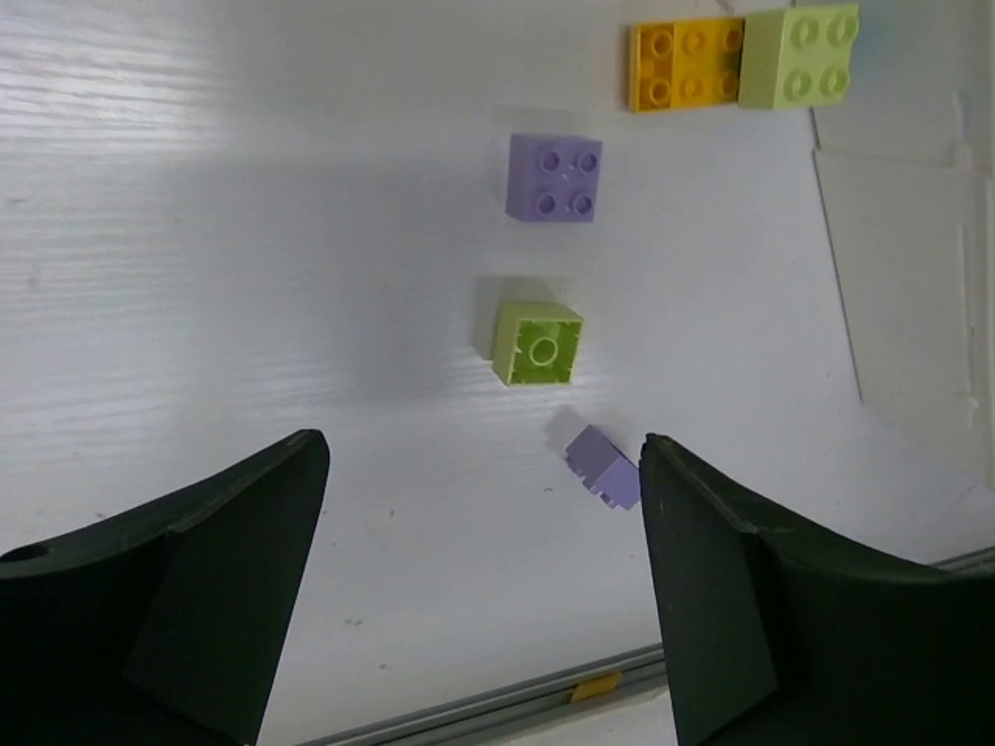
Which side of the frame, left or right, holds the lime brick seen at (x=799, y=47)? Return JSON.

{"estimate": "right"}

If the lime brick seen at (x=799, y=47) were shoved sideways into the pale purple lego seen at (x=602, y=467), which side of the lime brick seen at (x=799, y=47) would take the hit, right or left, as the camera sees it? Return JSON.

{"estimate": "left"}

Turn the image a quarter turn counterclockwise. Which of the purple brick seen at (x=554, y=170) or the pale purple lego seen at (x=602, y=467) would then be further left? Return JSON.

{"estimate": "the purple brick"}

